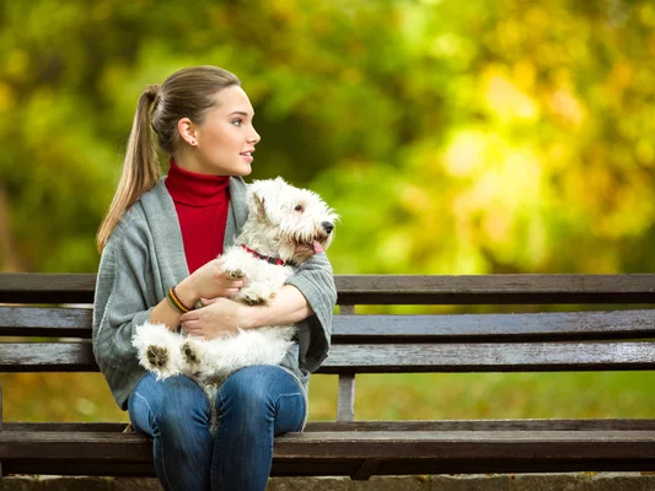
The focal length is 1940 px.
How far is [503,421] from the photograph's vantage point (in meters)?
8.10

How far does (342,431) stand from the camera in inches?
300

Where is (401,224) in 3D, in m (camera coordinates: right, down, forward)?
(0.88, -0.26, 23.22)

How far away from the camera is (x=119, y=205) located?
7.32m

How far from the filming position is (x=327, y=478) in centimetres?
834

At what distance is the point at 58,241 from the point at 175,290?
1874cm

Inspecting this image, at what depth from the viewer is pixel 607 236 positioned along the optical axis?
856 inches

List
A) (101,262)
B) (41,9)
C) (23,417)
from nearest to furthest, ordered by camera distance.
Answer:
1. (101,262)
2. (23,417)
3. (41,9)

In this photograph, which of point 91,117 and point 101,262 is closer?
point 101,262

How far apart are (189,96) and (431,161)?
1487 cm

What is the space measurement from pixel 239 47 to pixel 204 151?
45.1 ft

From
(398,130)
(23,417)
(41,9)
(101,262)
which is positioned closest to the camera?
(101,262)

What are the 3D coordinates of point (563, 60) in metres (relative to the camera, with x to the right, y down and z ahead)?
(2.57, -2.01, 21.10)

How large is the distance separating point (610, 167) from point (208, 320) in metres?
14.9

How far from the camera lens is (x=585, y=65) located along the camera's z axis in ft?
68.7

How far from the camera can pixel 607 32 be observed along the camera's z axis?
21185 millimetres

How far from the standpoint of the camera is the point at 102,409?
14774mm

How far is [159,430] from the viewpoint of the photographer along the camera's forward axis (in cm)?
635

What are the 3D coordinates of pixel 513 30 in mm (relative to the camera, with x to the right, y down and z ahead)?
(2054, -2387, 21462)

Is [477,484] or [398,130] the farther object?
[398,130]

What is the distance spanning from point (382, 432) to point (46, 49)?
15736 mm

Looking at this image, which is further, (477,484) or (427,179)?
(427,179)

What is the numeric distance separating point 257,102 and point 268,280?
17.8 m
